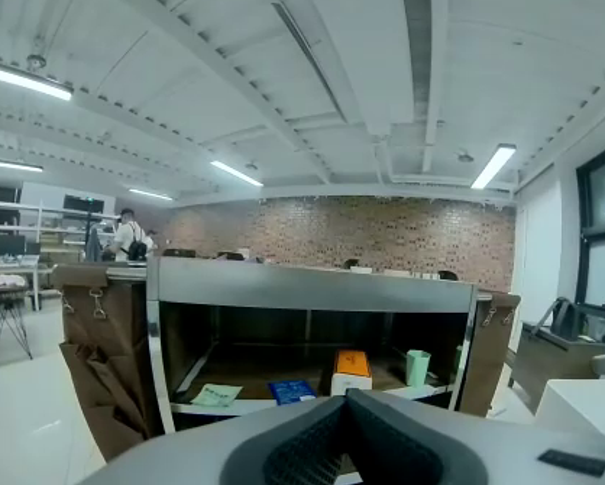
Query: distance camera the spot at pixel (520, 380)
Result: It's 1.19 m away.
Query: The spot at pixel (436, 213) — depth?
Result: That's 3.46 m.
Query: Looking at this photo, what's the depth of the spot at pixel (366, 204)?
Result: About 4.00 m from the camera.
